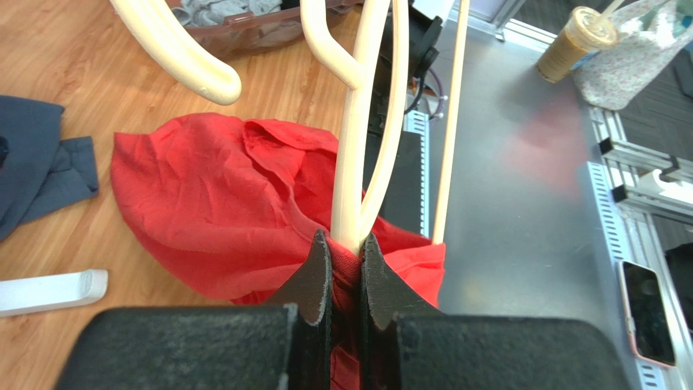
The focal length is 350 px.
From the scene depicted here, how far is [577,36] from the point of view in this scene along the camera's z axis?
657mm

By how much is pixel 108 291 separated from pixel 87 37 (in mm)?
361

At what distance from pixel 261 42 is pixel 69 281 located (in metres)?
0.40

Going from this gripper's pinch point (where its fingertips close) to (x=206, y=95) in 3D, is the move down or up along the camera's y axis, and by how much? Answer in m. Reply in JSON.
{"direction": "up", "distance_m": 0.050}

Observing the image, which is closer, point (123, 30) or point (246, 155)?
point (246, 155)

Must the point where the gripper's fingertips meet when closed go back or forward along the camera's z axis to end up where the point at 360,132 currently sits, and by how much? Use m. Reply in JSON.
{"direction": "back", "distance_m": 0.020}

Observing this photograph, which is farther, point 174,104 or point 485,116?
point 485,116

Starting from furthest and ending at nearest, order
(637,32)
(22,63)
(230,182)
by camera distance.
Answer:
1. (637,32)
2. (22,63)
3. (230,182)

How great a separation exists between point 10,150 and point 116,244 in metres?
0.14

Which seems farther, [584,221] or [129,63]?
[584,221]

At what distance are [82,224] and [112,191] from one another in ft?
0.16

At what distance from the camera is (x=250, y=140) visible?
398mm

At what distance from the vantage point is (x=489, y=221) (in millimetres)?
547

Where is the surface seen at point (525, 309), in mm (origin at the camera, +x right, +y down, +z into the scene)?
(249, 157, 497)

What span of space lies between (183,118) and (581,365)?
446 millimetres

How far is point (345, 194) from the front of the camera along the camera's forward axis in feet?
0.42

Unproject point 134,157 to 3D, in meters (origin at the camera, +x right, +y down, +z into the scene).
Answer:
(-0.234, -0.044, 0.377)

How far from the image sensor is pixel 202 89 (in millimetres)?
101

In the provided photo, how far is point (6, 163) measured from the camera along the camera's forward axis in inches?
13.93

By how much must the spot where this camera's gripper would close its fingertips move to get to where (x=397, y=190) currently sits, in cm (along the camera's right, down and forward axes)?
(6.9, -3.0, 36.9)

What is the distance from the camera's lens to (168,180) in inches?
14.55

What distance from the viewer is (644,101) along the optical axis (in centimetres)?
232.8

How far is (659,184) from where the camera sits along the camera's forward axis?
68.0 centimetres

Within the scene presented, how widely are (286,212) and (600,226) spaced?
580 mm

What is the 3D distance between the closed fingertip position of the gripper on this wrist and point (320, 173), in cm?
26.5

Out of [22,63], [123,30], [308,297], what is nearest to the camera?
[308,297]

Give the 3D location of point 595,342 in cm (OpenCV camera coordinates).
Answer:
(2.2, 1.3, 3.1)
